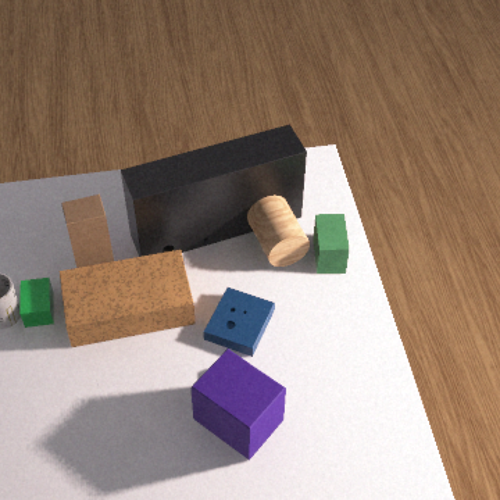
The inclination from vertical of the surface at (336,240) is 90°.
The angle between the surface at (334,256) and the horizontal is 88°.
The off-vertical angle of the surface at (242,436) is 0°.
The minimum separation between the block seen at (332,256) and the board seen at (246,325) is 7 cm.
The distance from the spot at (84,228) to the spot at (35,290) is 10 cm.
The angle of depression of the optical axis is 50°.
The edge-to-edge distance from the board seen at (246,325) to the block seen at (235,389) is 4 cm.
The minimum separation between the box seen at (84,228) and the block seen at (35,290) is 3 cm.
